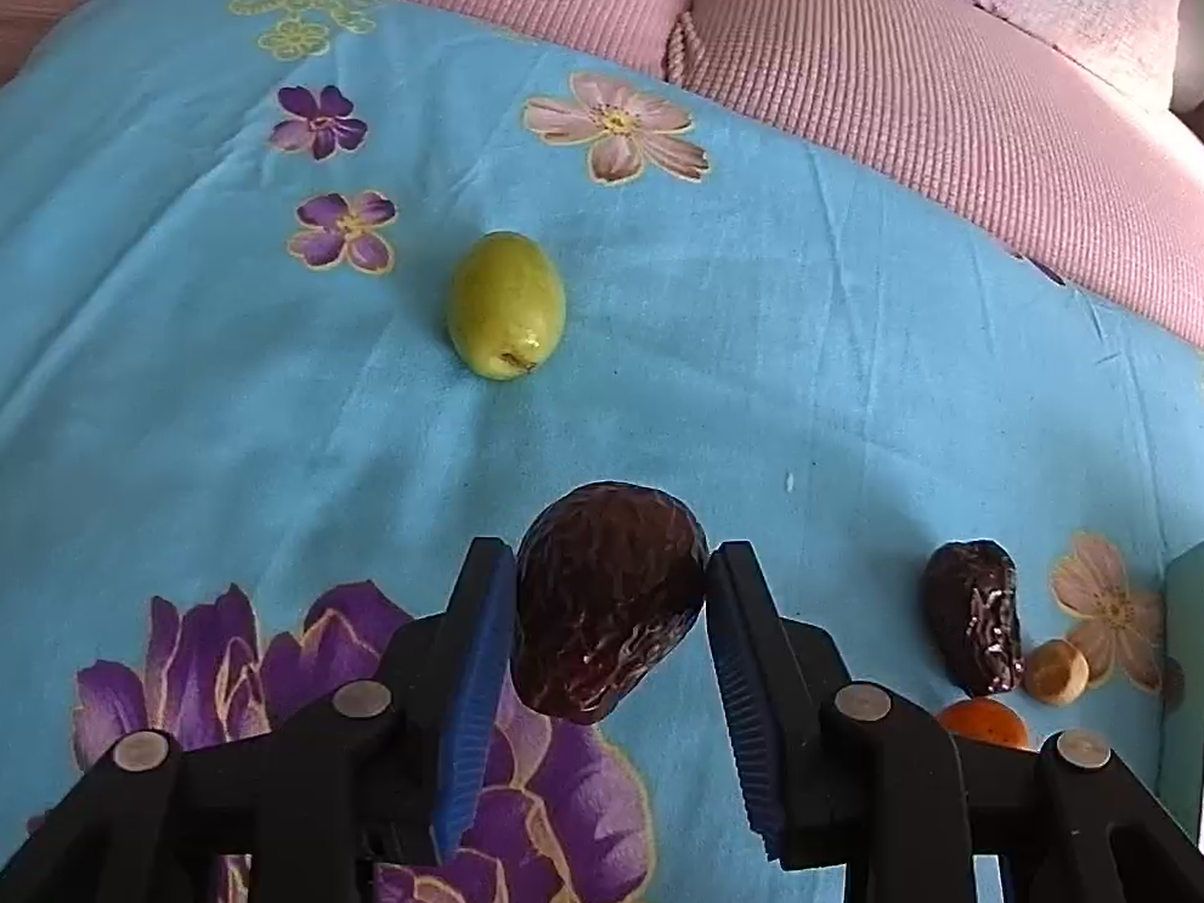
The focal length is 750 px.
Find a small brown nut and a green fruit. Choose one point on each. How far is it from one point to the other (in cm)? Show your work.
Small brown nut: at (1058, 672), depth: about 21.1 cm
Green fruit: at (504, 299), depth: about 23.1 cm
Difference in the image plane: about 23.1 cm
Depth difference = 23.1 - 21.1 = 2.0 cm
Straight-line distance = sqrt(difference in the image plane^2 + depth difference^2) = sqrt(23.1^2 + 2.0^2) = 23.2 cm
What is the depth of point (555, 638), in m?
0.119
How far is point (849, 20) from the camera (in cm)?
50.8
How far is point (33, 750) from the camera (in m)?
0.131
